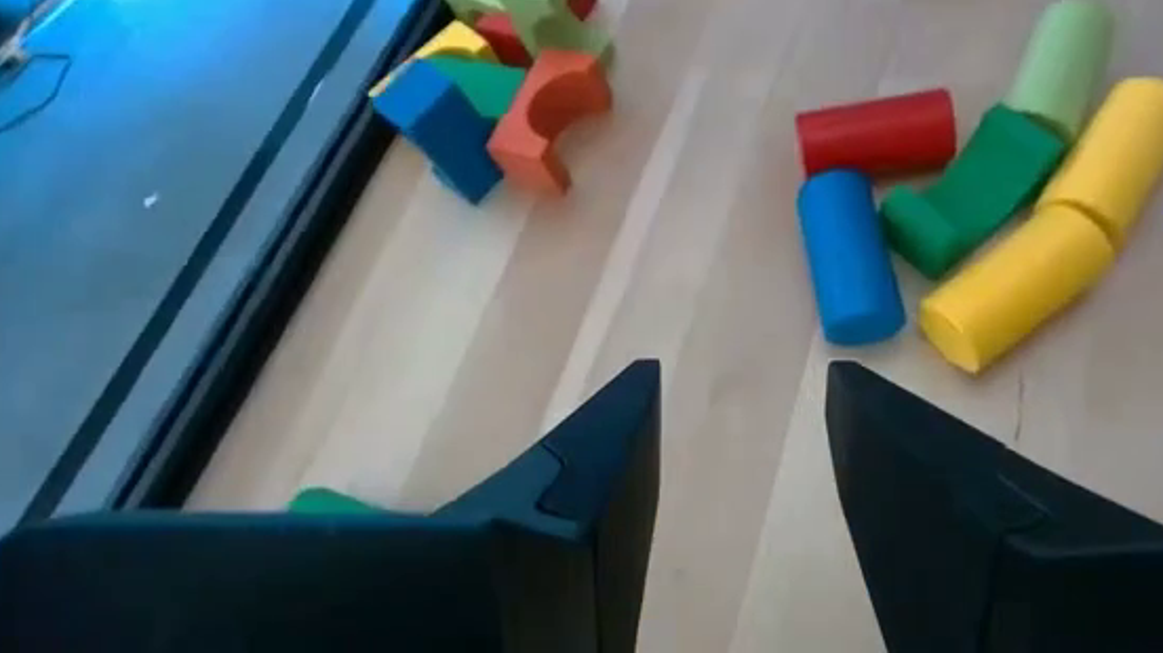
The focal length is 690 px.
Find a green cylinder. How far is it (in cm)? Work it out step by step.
Pixel: (1060, 74)
Endpoints: (1026, 48), (1100, 79)
Apparent size = sqrt((1100 - 1026)^2 + (79 - 48)^2) = 80 px
Real size: about 2.9 cm
Distance from the camera = focal length * real size / apparent size = 690 * 2.9 / 80 = 25.0 cm
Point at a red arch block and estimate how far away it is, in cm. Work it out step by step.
Pixel: (563, 95)
Endpoints: (518, 184), (585, 53)
Apparent size = sqrt((585 - 518)^2 + (184 - 53)^2) = 147 px
Real size: about 6.8 cm
Distance from the camera = focal length * real size / apparent size = 690 * 6.8 / 147 = 31.9 cm
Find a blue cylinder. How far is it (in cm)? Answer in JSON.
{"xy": [862, 317], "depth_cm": 23.3}
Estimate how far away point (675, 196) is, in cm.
30.5
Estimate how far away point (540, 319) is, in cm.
29.3
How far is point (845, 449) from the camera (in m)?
0.10
